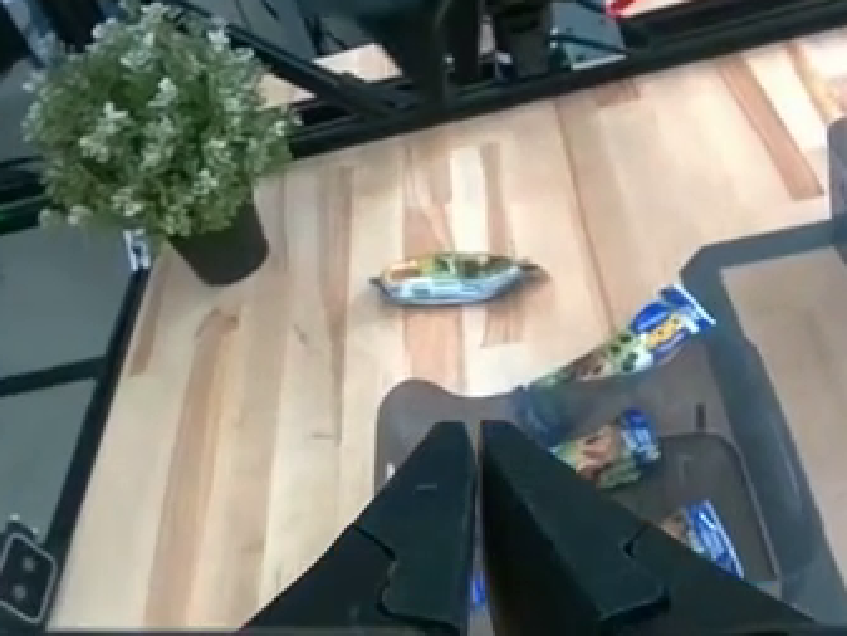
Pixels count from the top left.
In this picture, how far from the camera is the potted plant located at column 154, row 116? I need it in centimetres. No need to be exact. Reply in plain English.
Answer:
The depth at the potted plant located at column 154, row 116 is 54 cm.
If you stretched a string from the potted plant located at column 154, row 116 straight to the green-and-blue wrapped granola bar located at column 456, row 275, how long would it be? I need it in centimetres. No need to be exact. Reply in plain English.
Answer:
The segment joining the potted plant located at column 154, row 116 and the green-and-blue wrapped granola bar located at column 456, row 275 has a length of 23 cm.
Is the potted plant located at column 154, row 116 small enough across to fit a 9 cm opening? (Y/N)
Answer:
N
